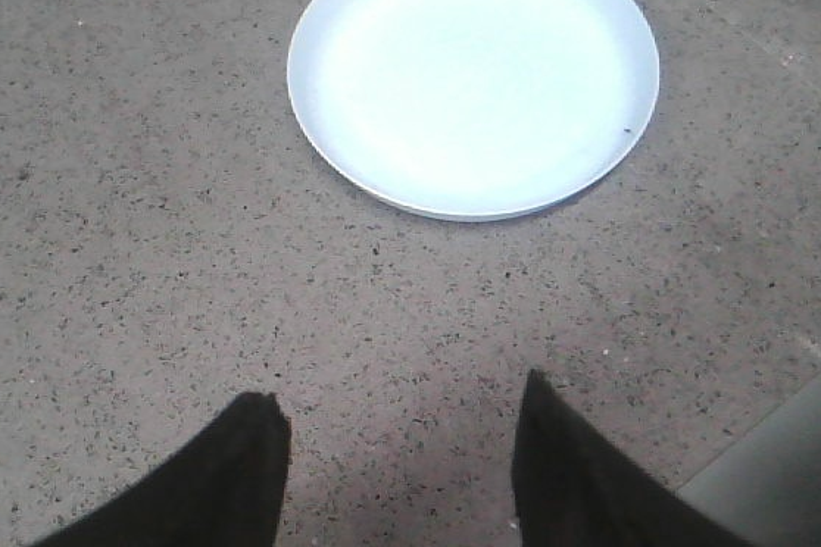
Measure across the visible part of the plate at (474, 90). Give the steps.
Actual size ≈ 18.0 cm
Edges: (289, 89), (658, 89)
Size in pixels = 658 − 289 = 369 px
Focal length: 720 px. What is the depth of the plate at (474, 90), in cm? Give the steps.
Distance = focal length × actual size ÷ size in pixels = 720 × 18.0 ÷ 369 = 35.1 cm
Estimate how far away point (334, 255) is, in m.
0.334
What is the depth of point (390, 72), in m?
0.377
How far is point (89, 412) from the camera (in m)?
0.305
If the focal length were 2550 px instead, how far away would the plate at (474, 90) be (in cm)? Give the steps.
Distance = focal length × actual size ÷ size in pixels = 2550 × 18.0 ÷ 369 = 124.4 cm
